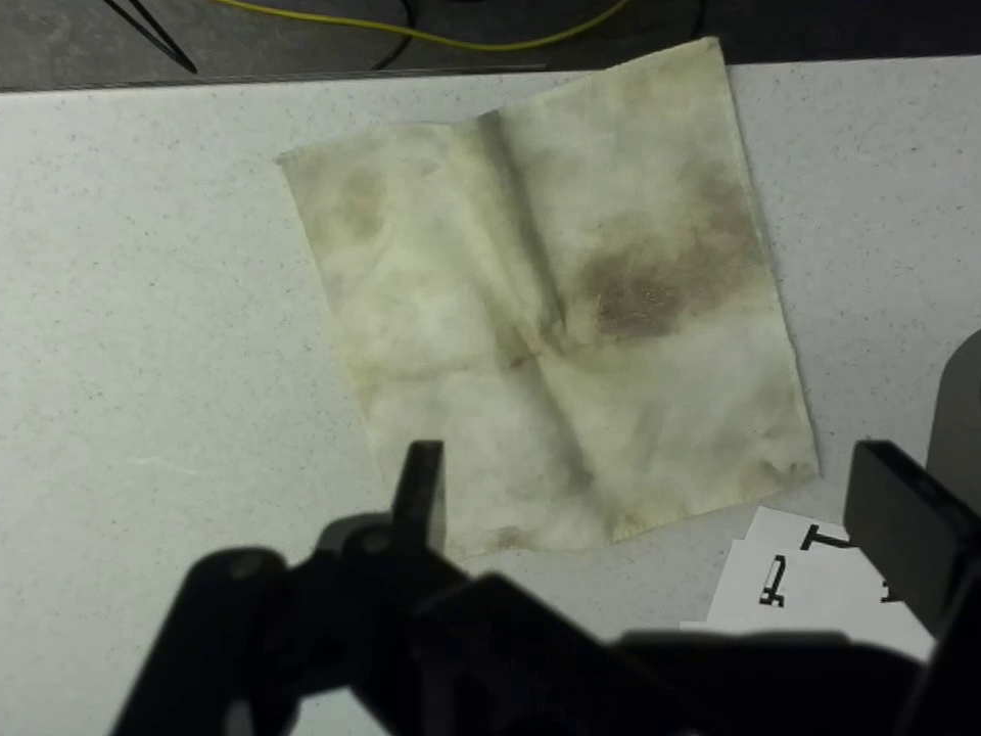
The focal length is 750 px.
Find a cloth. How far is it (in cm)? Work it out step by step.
Location: (538, 243)
Endpoints: (501, 108), (618, 538)
Span in pixels = √((618 - 501)² + (538 - 108)²) = 446 px
Physical span ≈ 28.9 cm
Depth = focal length × physical span / span in pixels = 750 × 28.9 / 446 = 48.6 cm
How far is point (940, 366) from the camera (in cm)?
47.8
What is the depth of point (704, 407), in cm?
48.6
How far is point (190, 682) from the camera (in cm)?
8.7
